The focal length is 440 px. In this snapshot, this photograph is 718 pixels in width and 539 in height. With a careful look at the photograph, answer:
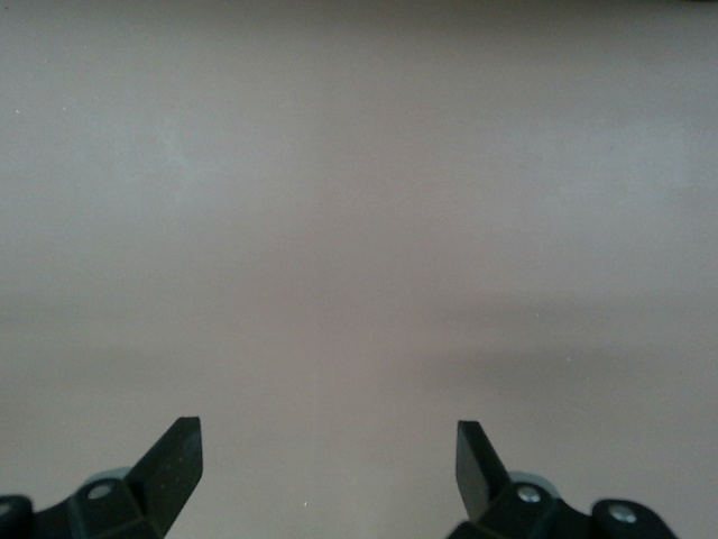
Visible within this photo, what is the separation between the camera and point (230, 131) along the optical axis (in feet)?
1.824

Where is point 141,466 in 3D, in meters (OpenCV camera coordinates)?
(-0.060, 0.053, 0.117)

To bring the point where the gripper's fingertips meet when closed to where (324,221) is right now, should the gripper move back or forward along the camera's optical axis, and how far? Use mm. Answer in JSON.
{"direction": "forward", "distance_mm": 409}

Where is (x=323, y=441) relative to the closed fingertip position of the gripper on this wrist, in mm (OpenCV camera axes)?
(-44, 183, 452)

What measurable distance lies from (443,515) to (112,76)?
0.752 m

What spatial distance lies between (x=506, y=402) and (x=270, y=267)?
0.378m

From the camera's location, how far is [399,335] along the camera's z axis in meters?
0.595

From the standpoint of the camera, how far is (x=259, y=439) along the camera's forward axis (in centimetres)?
61.4

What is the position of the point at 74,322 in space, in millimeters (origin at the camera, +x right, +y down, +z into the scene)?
(-392, 70, 586)

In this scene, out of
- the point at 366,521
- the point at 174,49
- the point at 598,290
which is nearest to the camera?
the point at 174,49

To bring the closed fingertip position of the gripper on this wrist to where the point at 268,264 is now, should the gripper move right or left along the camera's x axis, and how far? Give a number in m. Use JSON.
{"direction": "left", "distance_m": 0.113}

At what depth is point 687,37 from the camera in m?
0.550

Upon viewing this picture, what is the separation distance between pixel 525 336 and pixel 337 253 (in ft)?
0.931

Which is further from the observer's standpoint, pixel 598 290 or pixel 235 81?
pixel 598 290

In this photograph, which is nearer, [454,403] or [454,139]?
[454,139]

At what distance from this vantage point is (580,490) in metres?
0.631

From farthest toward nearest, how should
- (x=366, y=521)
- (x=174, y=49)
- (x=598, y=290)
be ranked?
(x=366, y=521)
(x=598, y=290)
(x=174, y=49)

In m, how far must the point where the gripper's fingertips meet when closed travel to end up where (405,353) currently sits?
0.444

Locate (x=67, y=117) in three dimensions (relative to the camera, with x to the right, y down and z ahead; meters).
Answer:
(-0.377, -0.197, 0.550)

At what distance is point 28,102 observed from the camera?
0.547m

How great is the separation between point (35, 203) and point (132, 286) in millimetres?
164

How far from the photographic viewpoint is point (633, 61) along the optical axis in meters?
0.552

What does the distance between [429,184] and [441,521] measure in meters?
0.488

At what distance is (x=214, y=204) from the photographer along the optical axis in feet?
1.865

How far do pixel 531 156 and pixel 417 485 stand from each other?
0.486 metres

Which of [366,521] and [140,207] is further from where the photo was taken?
[366,521]

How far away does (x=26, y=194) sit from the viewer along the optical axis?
0.563m
